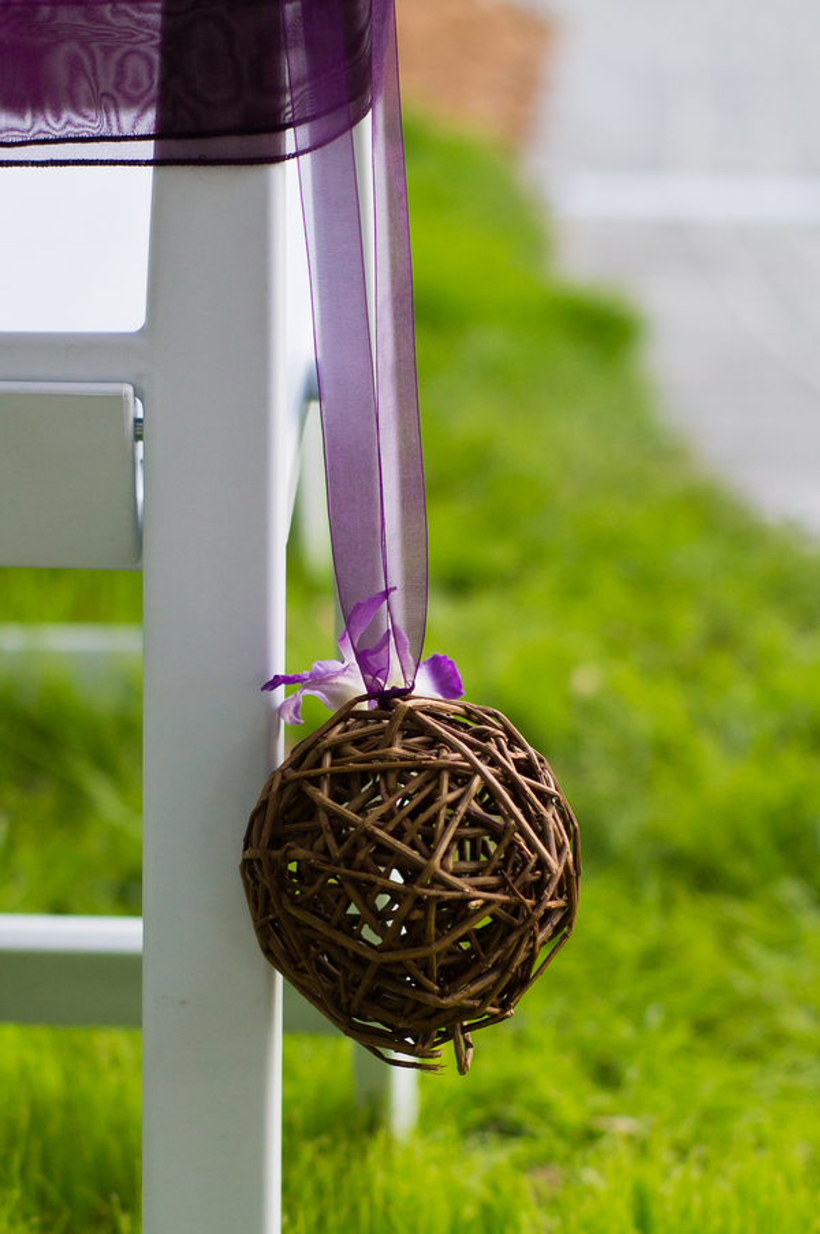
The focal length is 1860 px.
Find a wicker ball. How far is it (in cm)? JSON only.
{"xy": [412, 872], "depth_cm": 49.8}
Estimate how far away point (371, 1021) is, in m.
0.52
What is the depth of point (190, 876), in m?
0.53
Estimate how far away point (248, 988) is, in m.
0.53
